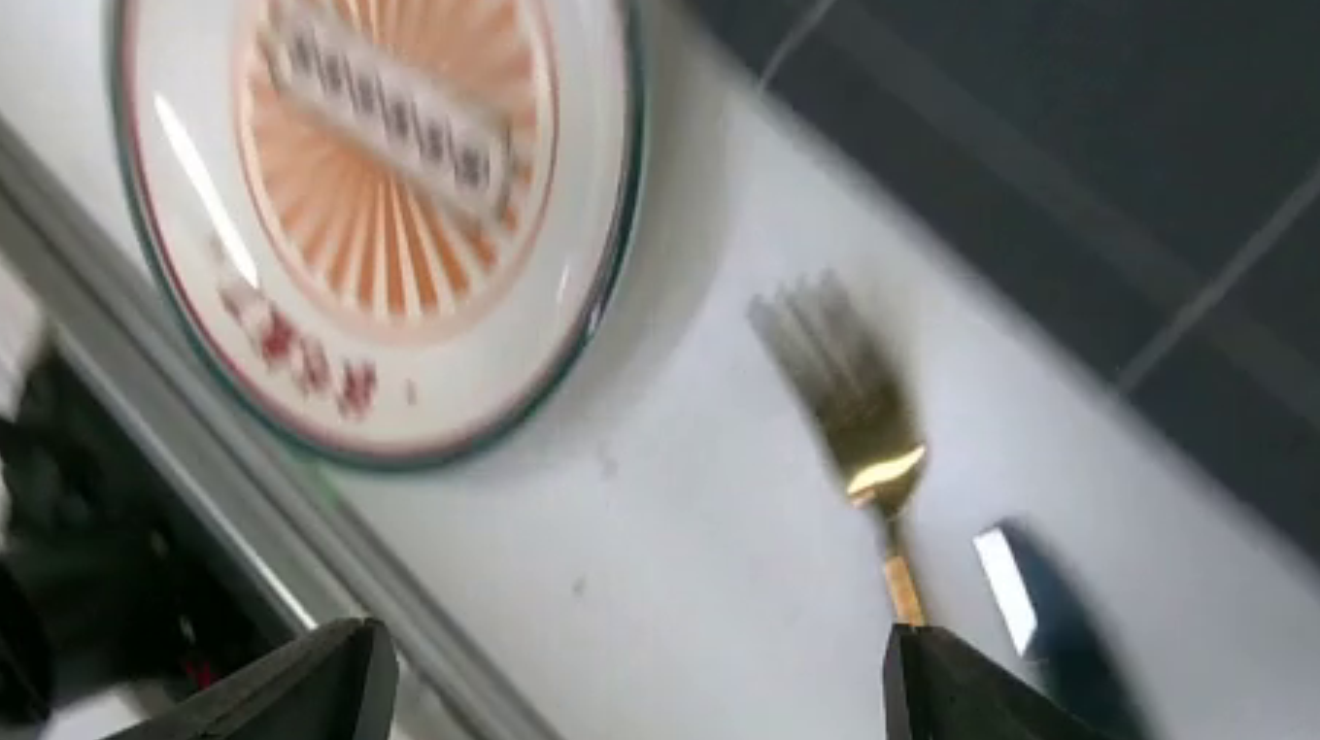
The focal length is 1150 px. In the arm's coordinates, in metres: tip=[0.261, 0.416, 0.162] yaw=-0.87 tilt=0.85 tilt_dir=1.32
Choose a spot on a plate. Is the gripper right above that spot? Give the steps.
Plate: at (377, 85)
Where the gripper would land: (978, 486)
Gap right in the picture ≈ -0.176 m
Gap up in the picture ≈ 0.097 m
Picture right, in the arm's axes = (cos(yaw), sin(yaw)) = (cos(-0.87), sin(-0.87)) = (0.645, -0.764)
Picture up, in the arm's axes = (-sin(yaw), cos(yaw)) = (0.764, 0.645)
Move = gap right × picture right + gap up × picture up = -0.176 × (0.645, -0.764) + 0.097 × (0.764, 0.645) = (-0.039, 0.197) m
Target = tip + move = (0.261, 0.416) + (-0.039, 0.197) = (0.222, 0.613) m
Distance to move = √((-0.039)² + 0.197²) = 0.201 m
Lined up (within 0.02 m)? 0.201 ≥ 0.02, so no
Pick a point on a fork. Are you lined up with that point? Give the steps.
Fork: at (811, 327)
Where the gripper would land: (978, 486)
Gap right in the picture ≈ -0.041 m
Gap up in the picture ≈ 0.033 m
Picture right, in the arm's axes = (cos(yaw), sin(yaw)) = (cos(-0.87), sin(-0.87)) = (0.645, -0.764)
Picture up, in the arm's axes = (-sin(yaw), cos(yaw)) = (0.764, 0.645)
Move = gap right × picture right + gap up × picture up = -0.041 × (0.645, -0.764) + 0.033 × (0.764, 0.645) = (-0.001, 0.053) m
Target = tip + move = (0.261, 0.416) + (-0.001, 0.053) = (0.260, 0.469) m
Distance to move = √((-0.001)² + 0.053²) = 0.053 m
Lined up (within 0.02 m)? 0.053 ≥ 0.02, so no
